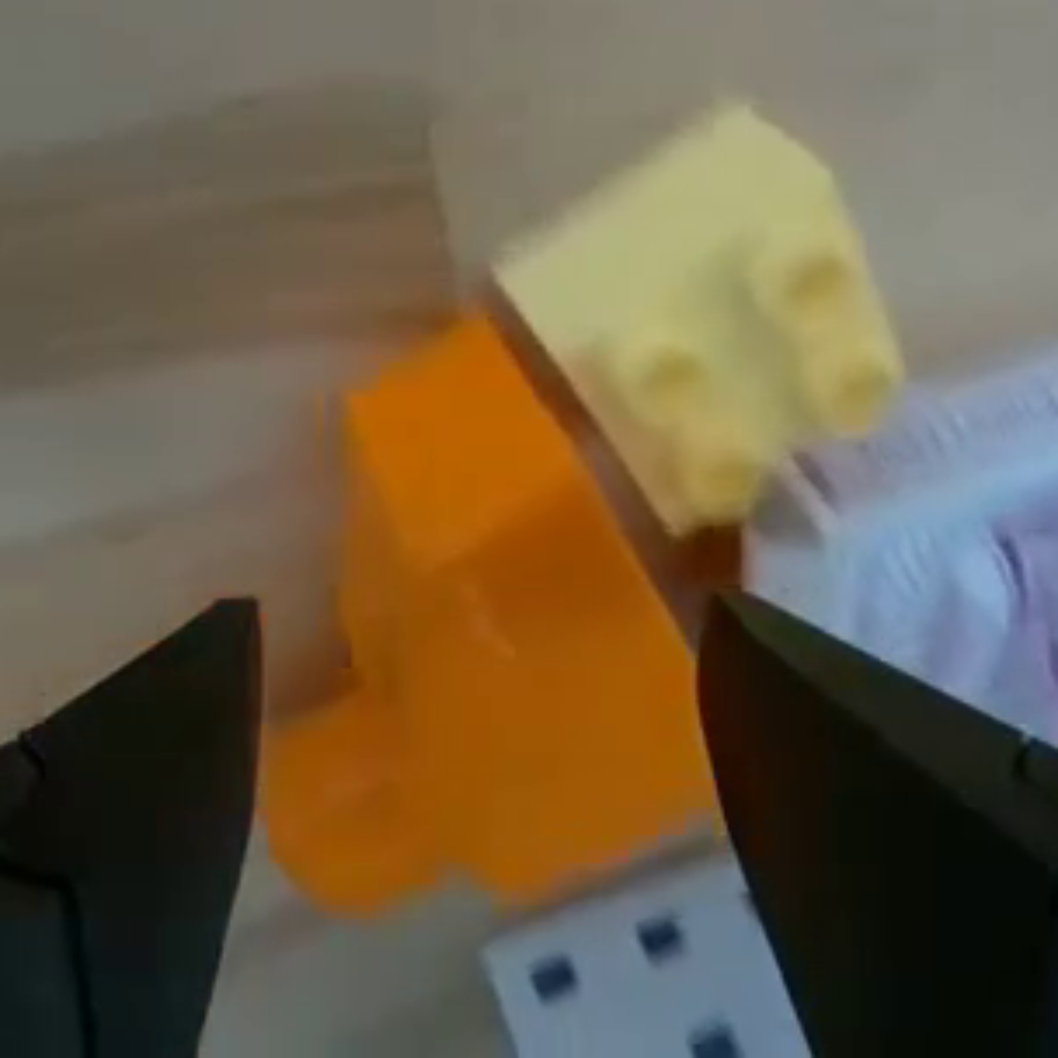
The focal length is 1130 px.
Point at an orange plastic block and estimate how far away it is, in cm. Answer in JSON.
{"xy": [499, 763], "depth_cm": 12.1}
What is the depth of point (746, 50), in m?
0.116
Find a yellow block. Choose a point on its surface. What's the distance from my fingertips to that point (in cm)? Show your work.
Where the fingertips would meet: at (493, 639), depth ≈ 11.0 cm
Yellow block: at (694, 294), depth ≈ 10.7 cm
Ahead = object depth - fingertip depth = 10.7 - 11.0 = -0.3 cm
Right of the fingertips ≈ 1.9 cm
Down from the fingertips ≈ -3.3 cm
Distance = √(ahead² + right² + down²) = √((-0.3)² + 1.9² + (-3.3)²) = 3.8 cm
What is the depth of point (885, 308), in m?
0.141
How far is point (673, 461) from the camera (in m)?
0.118
